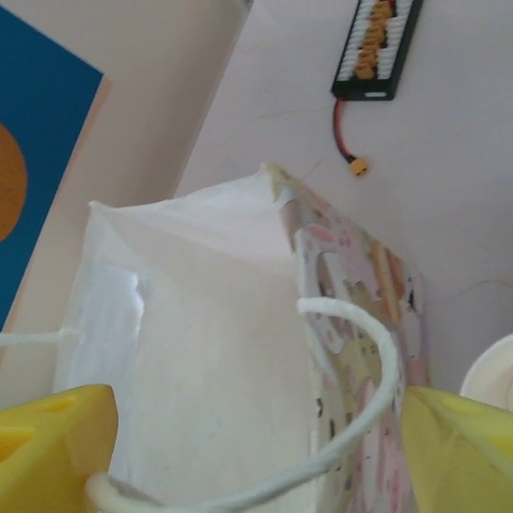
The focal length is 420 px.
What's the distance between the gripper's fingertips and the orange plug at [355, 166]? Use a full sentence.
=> From the end effector fingertips to the orange plug at [355, 166] it is 373 mm.
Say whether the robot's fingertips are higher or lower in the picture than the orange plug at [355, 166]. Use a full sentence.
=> The robot's fingertips are lower in the picture.
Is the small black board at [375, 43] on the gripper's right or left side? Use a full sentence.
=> To line up with the small black board at [375, 43], the gripper must shift right.
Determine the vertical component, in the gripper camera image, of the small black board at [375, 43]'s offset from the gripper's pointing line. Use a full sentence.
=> Viewed through the wrist-mounted camera, the small black board at [375, 43] is displaced vertically from the gripper's boresight by 75 mm up.
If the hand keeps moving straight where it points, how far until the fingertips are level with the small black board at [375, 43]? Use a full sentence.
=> In the gripper's forward direction, the gap from the tips to the small black board at [375, 43] measures 420 mm.
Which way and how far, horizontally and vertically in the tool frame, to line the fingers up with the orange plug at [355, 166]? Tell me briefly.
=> Go 99 mm right and 38 mm down.
